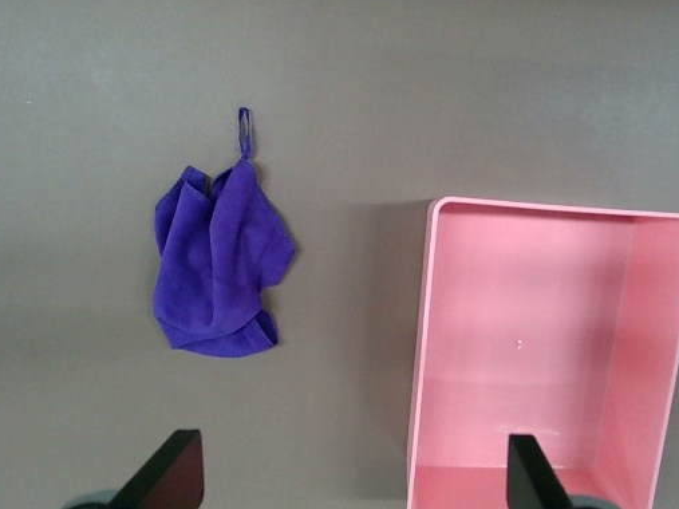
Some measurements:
### Do you need to move left to be aligned with the cloth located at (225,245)? Return JSON.
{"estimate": true}

### Which way, up or down in its own camera frame, should the end effector shift to point directly at the cloth? Return JSON.
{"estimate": "up"}

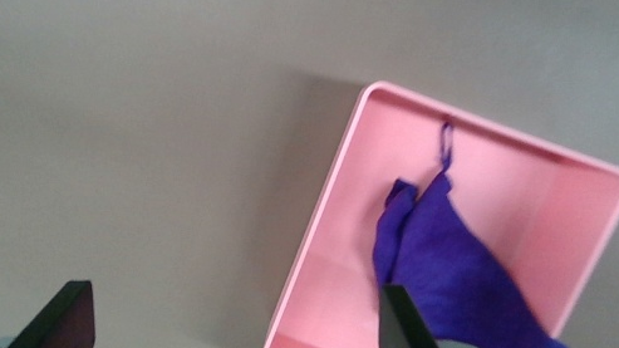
### Do you need to move left to be aligned with the cloth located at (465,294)? Return JSON.
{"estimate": false}

### Which way, up or down in its own camera frame, should the end effector shift to point directly at the cloth? Return JSON.
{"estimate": "down"}

